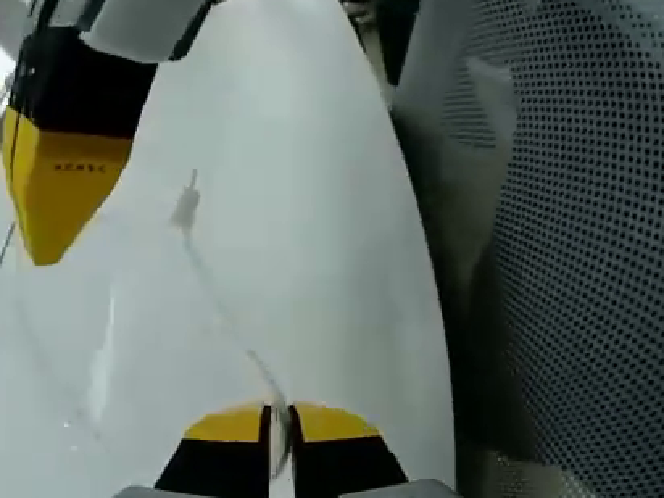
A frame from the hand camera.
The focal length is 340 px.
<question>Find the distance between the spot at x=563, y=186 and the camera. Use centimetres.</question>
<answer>~12.7 cm.</answer>
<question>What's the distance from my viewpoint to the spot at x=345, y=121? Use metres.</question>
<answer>~0.260 m.</answer>
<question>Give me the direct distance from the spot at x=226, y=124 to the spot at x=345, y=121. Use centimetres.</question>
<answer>~12.1 cm.</answer>
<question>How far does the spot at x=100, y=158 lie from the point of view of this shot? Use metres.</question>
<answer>~0.062 m.</answer>
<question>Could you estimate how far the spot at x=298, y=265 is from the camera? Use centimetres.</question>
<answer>~21.0 cm.</answer>
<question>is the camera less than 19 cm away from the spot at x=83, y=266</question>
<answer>No.</answer>
